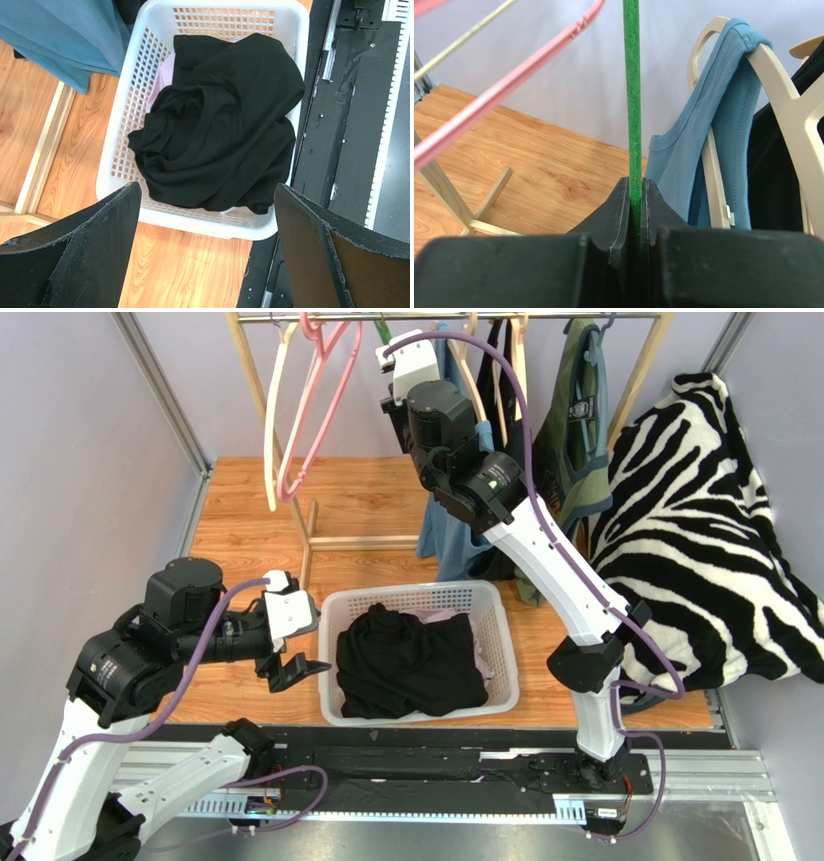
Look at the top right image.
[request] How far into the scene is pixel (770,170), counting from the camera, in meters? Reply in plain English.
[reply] From the viewpoint of this photo, pixel (770,170) is 0.29 meters away.
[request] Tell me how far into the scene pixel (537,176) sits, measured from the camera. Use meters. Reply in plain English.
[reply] The camera is separated from pixel (537,176) by 0.64 meters.
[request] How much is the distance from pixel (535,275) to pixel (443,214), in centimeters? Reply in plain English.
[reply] Between pixel (535,275) and pixel (443,214), the distance is 63 centimeters.
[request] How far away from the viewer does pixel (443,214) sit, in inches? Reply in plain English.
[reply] The distance between the lens and pixel (443,214) is 22 inches.
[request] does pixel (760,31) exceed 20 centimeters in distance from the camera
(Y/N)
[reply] Y.
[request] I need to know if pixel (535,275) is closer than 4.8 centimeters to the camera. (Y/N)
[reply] Y.
